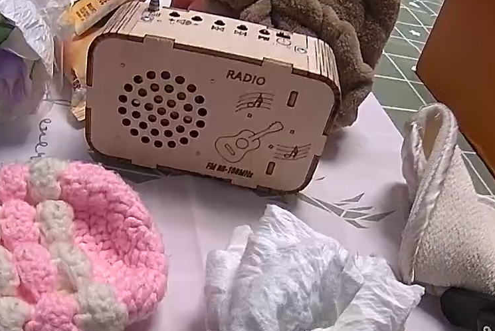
In the camera image, is it false that the wooden radio isn't on the wrapped flower bouquet's left? no
Is a leftward sweep from the image centre the one that risks meeting the wrapped flower bouquet? yes
